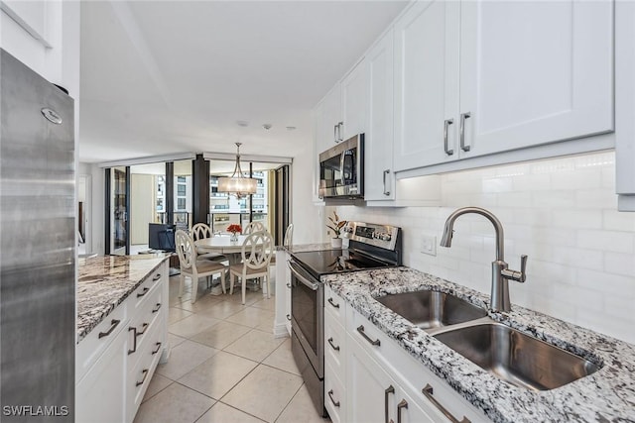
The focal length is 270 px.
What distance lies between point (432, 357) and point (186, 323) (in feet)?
9.62

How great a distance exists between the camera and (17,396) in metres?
0.54

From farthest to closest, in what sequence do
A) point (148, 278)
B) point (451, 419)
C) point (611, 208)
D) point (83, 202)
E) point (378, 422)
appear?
point (83, 202), point (148, 278), point (378, 422), point (611, 208), point (451, 419)

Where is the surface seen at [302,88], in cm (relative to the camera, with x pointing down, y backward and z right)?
(-103, -229, -13)

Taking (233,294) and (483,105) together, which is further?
(233,294)

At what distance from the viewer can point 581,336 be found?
87 cm

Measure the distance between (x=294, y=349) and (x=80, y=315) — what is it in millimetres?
1576

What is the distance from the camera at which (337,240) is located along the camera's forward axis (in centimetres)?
253

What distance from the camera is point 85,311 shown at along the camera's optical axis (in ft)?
3.52

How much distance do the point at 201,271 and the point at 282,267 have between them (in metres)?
1.63

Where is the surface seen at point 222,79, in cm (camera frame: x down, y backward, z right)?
(-104, -215, -74)

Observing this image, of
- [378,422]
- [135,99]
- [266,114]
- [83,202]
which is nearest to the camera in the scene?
[378,422]

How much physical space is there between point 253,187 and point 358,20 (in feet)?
10.7

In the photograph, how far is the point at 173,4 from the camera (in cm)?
133

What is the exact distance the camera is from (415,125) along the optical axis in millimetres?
1260

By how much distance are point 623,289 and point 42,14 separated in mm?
1913

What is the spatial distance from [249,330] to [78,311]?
1.95m

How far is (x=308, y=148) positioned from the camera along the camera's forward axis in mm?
4785

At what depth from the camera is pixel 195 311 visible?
130 inches

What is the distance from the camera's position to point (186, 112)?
295 cm

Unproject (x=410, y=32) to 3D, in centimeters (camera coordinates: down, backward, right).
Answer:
(-86, -130, 44)

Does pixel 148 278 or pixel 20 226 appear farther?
pixel 148 278

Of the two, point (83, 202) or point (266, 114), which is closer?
point (266, 114)
